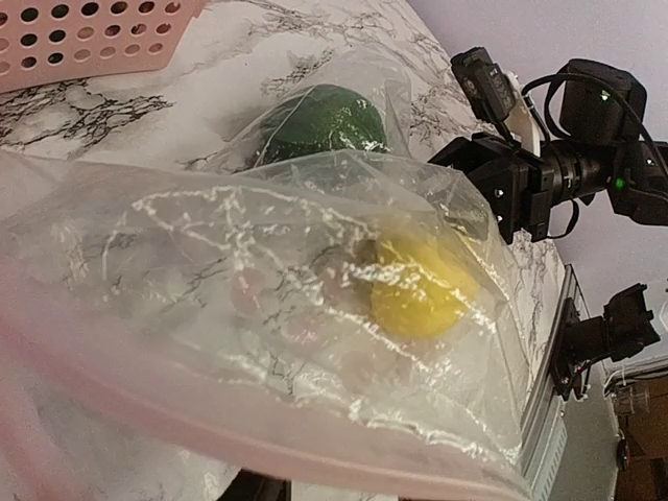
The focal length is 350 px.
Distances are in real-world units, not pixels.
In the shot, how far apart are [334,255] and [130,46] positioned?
169 millimetres

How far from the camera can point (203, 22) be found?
22.0 centimetres

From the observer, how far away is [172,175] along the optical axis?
0.165 m

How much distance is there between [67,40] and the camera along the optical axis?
0.374 feet

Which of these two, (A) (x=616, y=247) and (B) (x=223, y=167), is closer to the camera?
(B) (x=223, y=167)

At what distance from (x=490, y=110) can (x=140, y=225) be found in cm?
23.6

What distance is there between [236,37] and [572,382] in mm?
573

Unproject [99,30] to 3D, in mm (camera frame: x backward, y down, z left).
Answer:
(-122, -114, 121)

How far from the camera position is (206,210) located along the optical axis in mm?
169

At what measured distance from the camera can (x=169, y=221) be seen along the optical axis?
160 mm

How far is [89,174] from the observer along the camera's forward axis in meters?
0.142

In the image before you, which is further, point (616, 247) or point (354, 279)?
point (616, 247)

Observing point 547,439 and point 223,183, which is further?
point 547,439

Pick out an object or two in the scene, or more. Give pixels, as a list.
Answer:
- pinkish zip strip (313, 449)

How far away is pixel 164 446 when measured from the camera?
127 millimetres

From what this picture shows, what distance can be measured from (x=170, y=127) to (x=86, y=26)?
0.258 ft

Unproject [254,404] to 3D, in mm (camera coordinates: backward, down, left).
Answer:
(-159, 72, 42)

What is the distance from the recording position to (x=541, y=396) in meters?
0.355
